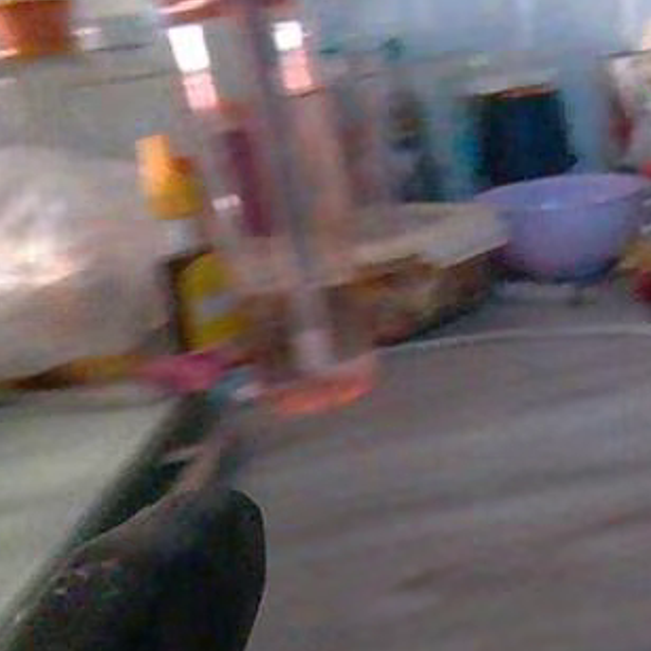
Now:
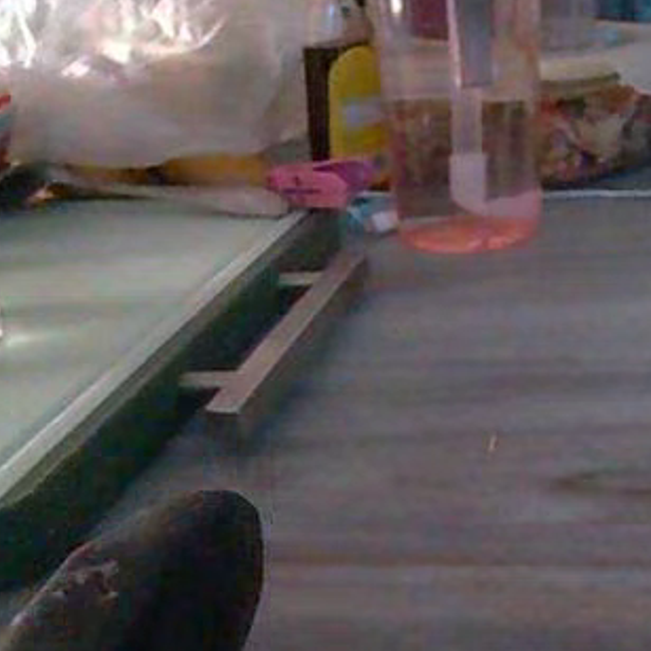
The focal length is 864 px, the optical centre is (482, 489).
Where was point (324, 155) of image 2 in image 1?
[189, 346]
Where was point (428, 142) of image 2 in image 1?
[275, 323]
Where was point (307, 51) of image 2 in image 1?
[163, 264]
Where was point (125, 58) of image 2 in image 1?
[5, 289]
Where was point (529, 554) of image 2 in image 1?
[396, 637]
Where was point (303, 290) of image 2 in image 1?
[187, 462]
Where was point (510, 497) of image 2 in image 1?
[377, 598]
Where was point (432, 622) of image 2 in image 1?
out of view
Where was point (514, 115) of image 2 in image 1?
[343, 293]
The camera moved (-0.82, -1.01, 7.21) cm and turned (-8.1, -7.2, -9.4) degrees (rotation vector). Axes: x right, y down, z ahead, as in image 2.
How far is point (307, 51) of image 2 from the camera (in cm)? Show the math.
In image 1: (163, 264)
Lens distortion: small
Corrected for the turn = (163, 264) rotated by (8.1, 7.2, 9.4) degrees = (319, 97)
Shift in y = 97 - 51 = 46 px
Pixels from centre = 97 - 489 = -392 px
Depth = (focal length * move down - pixels from centre * move ahead) / shift = (864 * (-1.01) - (-392) * 7.21) / 46 = (-872.64 - (-2826.32)) / 46 = 1953.68 / 46 = 42.5 cm
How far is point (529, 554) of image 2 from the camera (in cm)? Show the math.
In image 1: (396, 637)
Lens distortion: small
Corrected for the turn = (396, 637) rotated by (8.1, 7.2, 9.4) degrees = (492, 506)
Shift in y = 506 - 554 = -48 px
Pixels from centre = 506 - 489 = 17 px
Depth = (focal length * move down - pixels from centre * move ahead) / shift = (864 * (-1.01) - 17 * 7.21) / (-48) = (-872.64 - 122.57) / (-48) = -995.21 / (-48) = 20.7 cm
